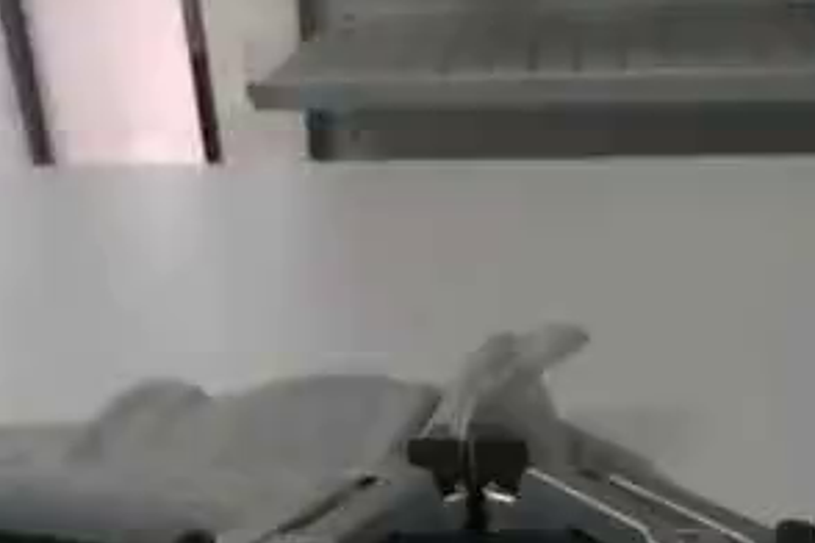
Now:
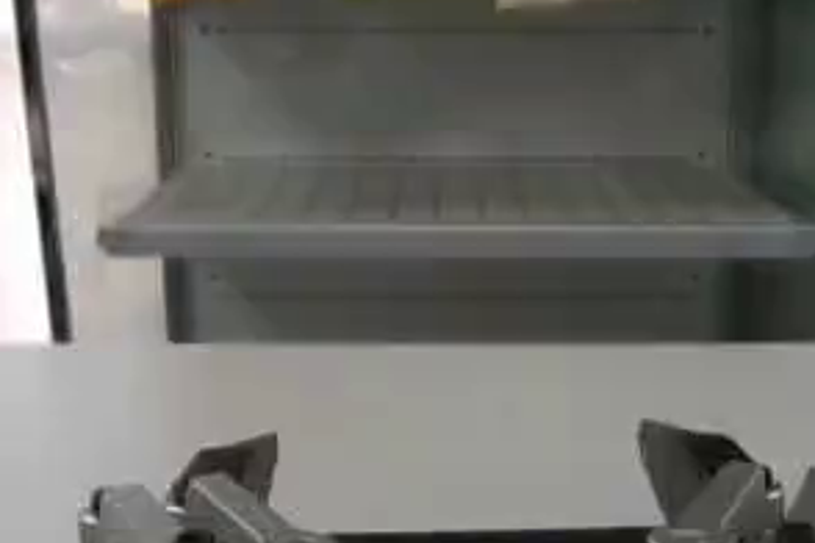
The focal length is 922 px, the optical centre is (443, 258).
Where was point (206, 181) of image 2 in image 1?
[347, 40]
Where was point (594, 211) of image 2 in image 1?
[744, 56]
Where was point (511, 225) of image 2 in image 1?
[656, 71]
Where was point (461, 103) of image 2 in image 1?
out of view
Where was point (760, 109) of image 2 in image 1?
out of view
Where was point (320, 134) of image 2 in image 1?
out of view
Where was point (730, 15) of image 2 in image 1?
out of view
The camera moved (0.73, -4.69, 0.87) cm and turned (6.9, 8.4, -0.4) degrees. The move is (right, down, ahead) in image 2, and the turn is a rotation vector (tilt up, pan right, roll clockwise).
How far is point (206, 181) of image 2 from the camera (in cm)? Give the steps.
In image 1: (347, 40)
Lens distortion: small
Without the rotation = (347, 40) rotated by (-6.9, -8.4, 0.4) degrees = (212, 149)
Disparity in y = 149 - 181 = -32 px
Pixels from centre = 149 - 258 = -109 px
Depth = (focal length · move down - pixels from centre · move ahead) / disparity = (922 · (-4.69) - (-109) · 0.87) / (-32) = (-4324.18 - (-94.83)) / (-32) = -4229.35 / (-32) = 132.2 cm
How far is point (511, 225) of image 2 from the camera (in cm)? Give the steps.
In image 1: (656, 71)
Lens distortion: small
Without the rotation = (656, 71) rotated by (-6.9, -8.4, 0.4) degrees = (516, 188)
Disparity in y = 188 - 225 = -37 px
Pixels from centre = 188 - 258 = -70 px
Depth = (focal length · move down - pixels from centre · move ahead) / disparity = (922 · (-4.69) - (-70) · 0.87) / (-37) = (-4324.18 - (-60.9)) / (-37) = -4263.28 / (-37) = 115.2 cm
